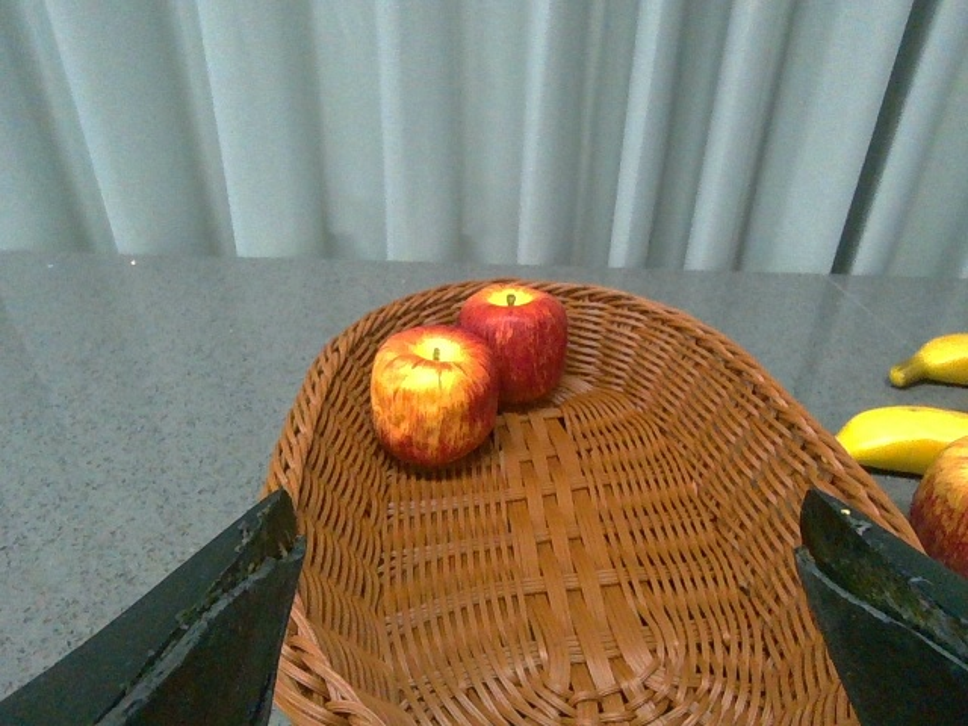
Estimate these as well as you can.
Input: Counting pixel columns from the left edge, does the yellow banana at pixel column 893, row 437 sit in a higher-numbered column than the red apple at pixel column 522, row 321?
Output: Yes.
Input: Plotting raw top-origin pixel (x, y) centers on a standard y-up chart, which point sits nearer the chart's top, the red apple or the yellow banana?
Output: The yellow banana.
Input: Suppose the yellow banana stays put and the red apple is blown away from it. Would the red apple drift to the right in the photo?
Output: No.
Input: Scanning this photo from top to bottom, which do you reach first, the yellow banana or the red apple?
Output: The red apple.
